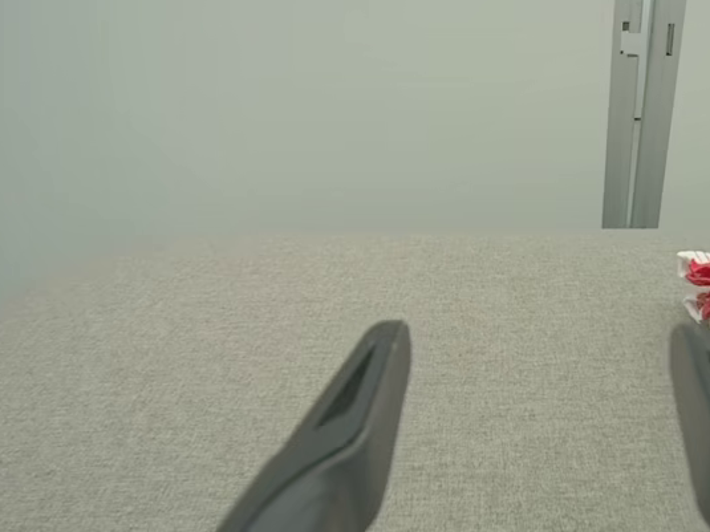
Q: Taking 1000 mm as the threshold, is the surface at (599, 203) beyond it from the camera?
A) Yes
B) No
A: B) No
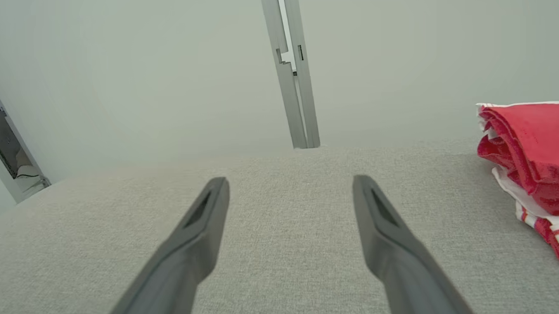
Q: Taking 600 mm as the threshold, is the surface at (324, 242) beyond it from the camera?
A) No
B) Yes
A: A) No
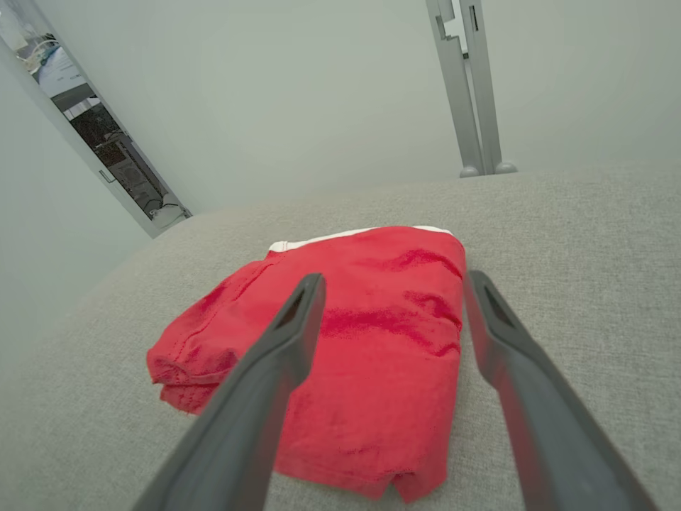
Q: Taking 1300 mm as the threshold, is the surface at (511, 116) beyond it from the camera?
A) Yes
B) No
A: B) No
